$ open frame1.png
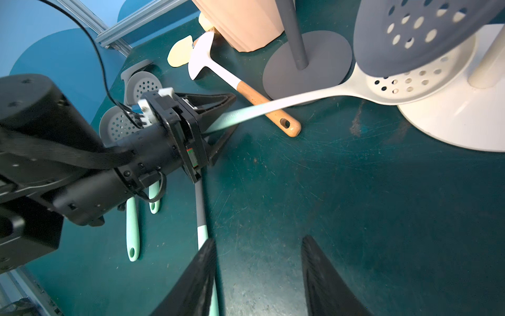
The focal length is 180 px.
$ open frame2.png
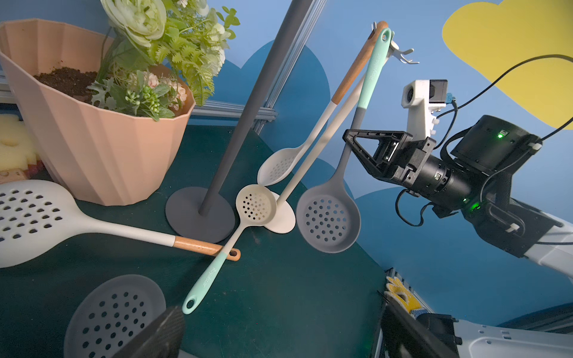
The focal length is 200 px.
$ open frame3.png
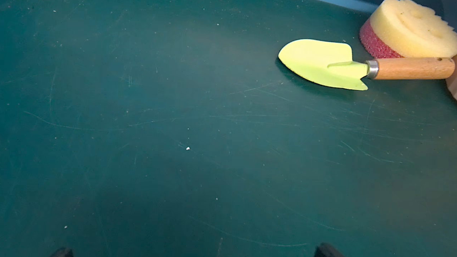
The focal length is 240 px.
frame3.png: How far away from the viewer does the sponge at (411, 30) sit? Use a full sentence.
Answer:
The depth of the sponge at (411, 30) is 11.1 inches.
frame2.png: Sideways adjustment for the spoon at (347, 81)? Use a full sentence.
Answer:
The side offset from the fingertips to the spoon at (347, 81) works out to 4.2 inches to the right.
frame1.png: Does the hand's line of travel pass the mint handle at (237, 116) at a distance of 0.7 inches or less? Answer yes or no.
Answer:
no
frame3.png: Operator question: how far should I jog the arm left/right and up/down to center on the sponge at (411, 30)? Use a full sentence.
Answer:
The in-plane displacement between the gripper axis and the sponge at (411, 30) amounts to 10.1 inches to the right and 1.7 inches up.
